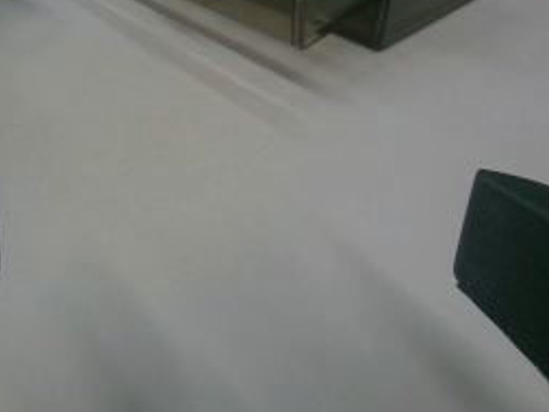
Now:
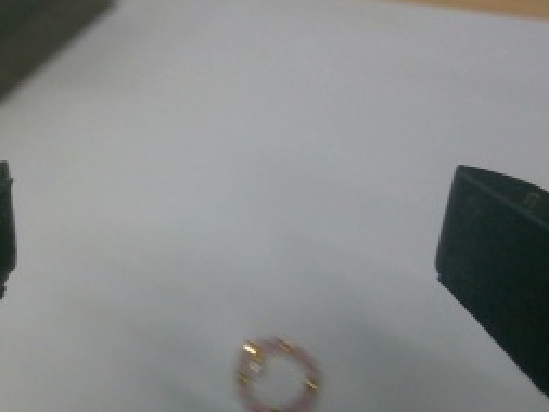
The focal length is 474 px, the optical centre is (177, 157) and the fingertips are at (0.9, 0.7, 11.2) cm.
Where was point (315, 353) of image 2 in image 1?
out of view
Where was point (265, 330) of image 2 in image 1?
out of view
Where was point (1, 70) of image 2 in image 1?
[394, 21]
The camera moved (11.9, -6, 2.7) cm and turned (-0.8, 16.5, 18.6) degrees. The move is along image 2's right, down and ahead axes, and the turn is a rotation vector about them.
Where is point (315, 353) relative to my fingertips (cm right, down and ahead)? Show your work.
Match in image 1: out of view, so can't triangulate
Depth ≈ 15.8 cm
Right of the camera = (x - centre x) · depth / focal length = (315 - 177) · 15.8 / 474 = 4.6 cm
Down from the camera = (y - centre y) · depth / focal length = (353 - 157) · 15.8 / 474 = 6.5 cm
Offset = (right, down, depth) - fingertips = (4.6, 6.5, 15.8) - (0.9, 0.7, 11.2) = (3.7, 5.8, 4.6) cm
Is that point where the fingertips would close? no
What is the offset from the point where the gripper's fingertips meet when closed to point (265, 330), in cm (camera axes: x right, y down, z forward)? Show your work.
Match in image 1: out of view, so can't triangulate
Depth ≈ 16.5 cm
Right of the camera = (x - centre x) · depth / focal length = (265 - 177) · 16.5 / 474 = 3.1 cm
Down from the camera = (y - centre y) · depth / focal length = (330 - 157) · 16.5 / 474 = 6.0 cm
Offset = (right, down, depth) - fingertips = (3.1, 6.0, 16.5) - (0.9, 0.7, 11.2) = (2.2, 5.3, 5.3) cm
Is that point where the fingertips would close? no
